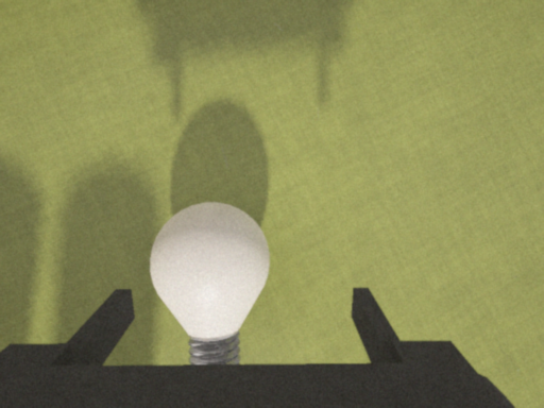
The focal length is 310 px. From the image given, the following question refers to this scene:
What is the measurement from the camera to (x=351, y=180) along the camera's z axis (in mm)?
199

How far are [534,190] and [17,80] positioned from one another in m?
0.339

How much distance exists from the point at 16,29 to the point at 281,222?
0.647 ft

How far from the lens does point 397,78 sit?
208 mm

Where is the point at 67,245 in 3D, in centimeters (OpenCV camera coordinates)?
(-11.8, 2.4, 17.9)

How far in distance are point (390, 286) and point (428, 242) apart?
0.038 metres

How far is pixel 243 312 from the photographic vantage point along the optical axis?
146 mm

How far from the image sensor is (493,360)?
200 mm

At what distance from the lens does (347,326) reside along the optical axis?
0.629ft

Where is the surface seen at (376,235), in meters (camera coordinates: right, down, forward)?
(0.067, 0.020, 0.198)

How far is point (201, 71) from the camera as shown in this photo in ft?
0.640

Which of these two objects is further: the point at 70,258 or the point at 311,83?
the point at 311,83

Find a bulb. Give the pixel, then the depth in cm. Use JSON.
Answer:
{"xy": [210, 276], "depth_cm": 12.9}

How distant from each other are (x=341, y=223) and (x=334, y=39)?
0.401ft

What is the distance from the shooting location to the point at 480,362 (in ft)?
0.652

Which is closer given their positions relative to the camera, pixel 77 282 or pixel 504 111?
pixel 77 282

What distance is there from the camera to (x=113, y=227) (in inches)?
7.18
